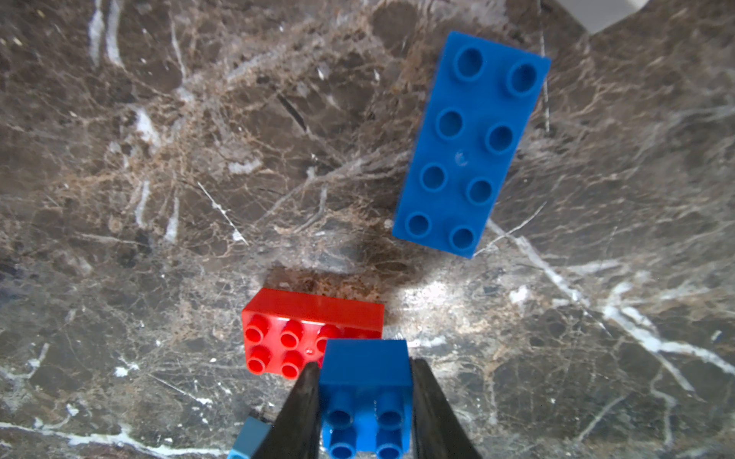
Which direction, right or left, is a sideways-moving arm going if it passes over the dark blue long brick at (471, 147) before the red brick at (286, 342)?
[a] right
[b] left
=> b
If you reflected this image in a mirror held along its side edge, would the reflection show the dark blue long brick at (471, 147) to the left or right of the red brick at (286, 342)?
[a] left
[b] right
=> a
